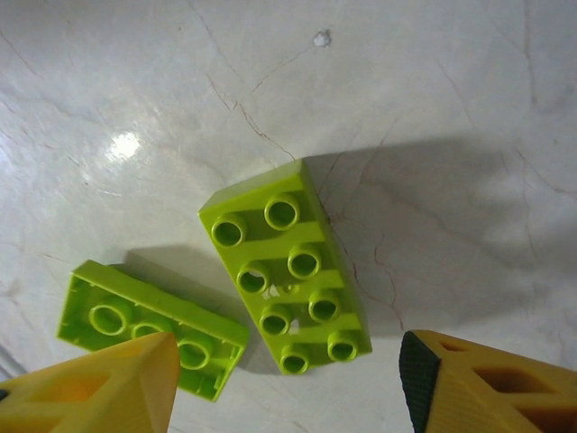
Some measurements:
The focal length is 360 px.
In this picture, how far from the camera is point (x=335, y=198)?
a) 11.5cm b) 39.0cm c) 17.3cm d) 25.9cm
a)
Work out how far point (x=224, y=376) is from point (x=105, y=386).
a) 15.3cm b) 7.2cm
b)
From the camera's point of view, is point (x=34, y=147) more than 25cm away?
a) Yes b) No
b)
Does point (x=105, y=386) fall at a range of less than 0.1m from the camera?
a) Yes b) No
a)
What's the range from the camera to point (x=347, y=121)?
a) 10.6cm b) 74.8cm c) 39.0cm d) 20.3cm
a)
